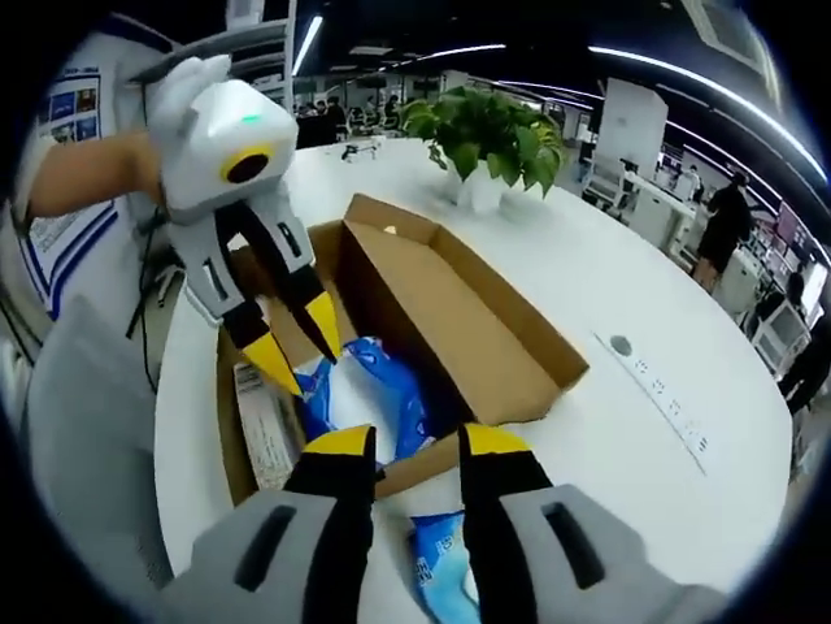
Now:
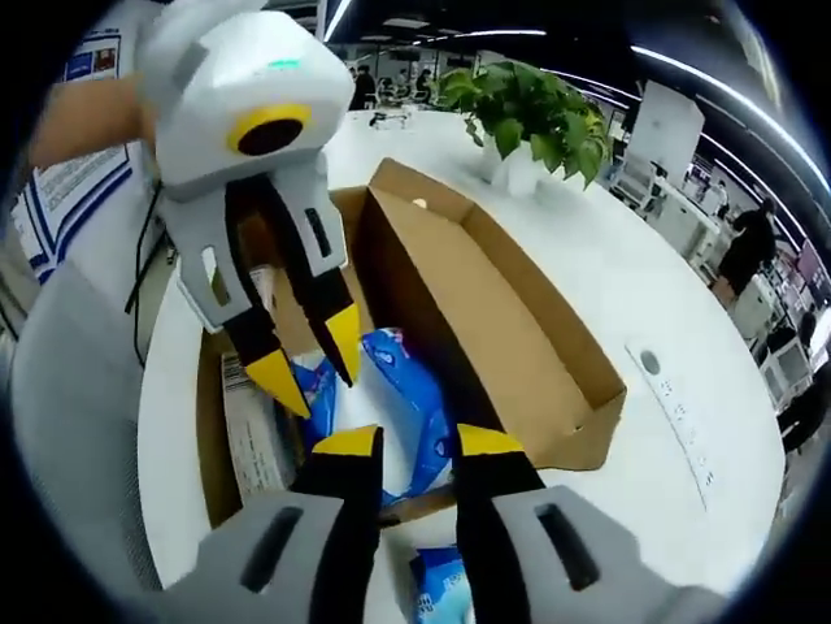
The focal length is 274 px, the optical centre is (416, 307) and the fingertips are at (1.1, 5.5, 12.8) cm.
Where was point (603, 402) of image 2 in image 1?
[568, 380]
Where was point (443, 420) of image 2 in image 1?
[419, 402]
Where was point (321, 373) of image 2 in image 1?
[317, 377]
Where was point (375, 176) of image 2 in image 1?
[349, 210]
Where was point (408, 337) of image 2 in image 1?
[386, 341]
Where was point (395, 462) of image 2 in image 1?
[382, 441]
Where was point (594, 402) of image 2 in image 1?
[559, 380]
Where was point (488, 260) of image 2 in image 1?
[457, 275]
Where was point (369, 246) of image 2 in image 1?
[347, 272]
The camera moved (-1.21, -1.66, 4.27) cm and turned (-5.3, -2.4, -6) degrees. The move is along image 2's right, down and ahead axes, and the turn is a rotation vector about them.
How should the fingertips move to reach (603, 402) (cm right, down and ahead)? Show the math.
Same point in image 1: (568, 380)
Lens distortion: too large to triangulate
Estimated depth ~ 19.6 cm
Right of the camera ~ 17.0 cm
Down from the camera ~ 8.7 cm
Offset = (right, down, depth) - fingertips = (17.0, 8.7, 19.6) - (1.1, 5.5, 12.8) = (15.9, 3.2, 6.8) cm
Between the fingers? no
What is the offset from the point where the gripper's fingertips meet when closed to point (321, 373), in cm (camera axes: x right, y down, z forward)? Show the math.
Same point in image 1: (317, 377)
Lens distortion: small
Corrected for the turn = (317, 377) rotated by (5.3, 2.4, 6) degrees = (326, 340)
Shift in y = 340 - 373 = -33 px
Pixels from centre = 340 - 307 = 33 px
Depth = (focal length * move down - pixels from centre * move ahead) / shift = (274 * (-1.66) - 33 * 4.27) / (-33) = (-454.84 - 140.91) / (-33) = -595.75 / (-33) = 18.1 cm
Right of the camera ~ -6.7 cm
Down from the camera ~ 4.7 cm
Offset = (right, down, depth) - fingertips = (-6.7, 4.7, 18.1) - (1.1, 5.5, 12.8) = (-7.8, -0.8, 5.3) cm
Between the fingers? no
